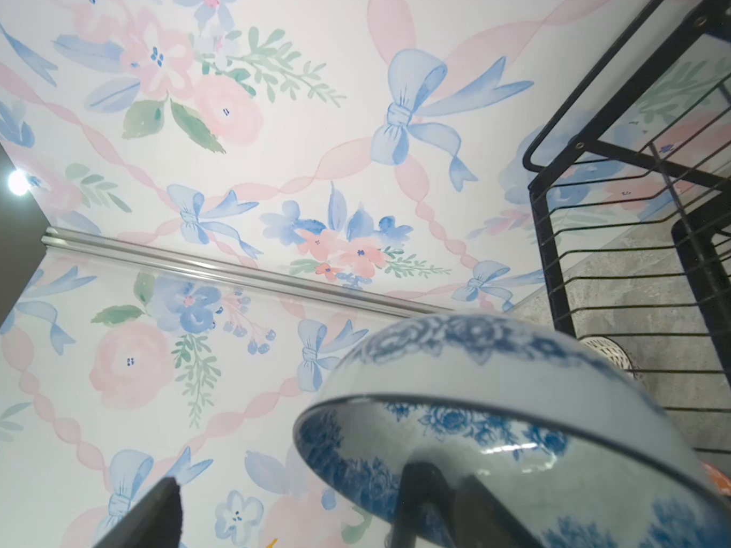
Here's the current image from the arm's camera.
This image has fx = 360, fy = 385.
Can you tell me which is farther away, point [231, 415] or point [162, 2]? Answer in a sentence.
That's point [231, 415].
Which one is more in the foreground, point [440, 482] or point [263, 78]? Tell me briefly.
point [440, 482]
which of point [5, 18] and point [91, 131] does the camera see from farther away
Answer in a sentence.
It's point [91, 131].
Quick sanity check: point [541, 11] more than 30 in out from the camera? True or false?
False
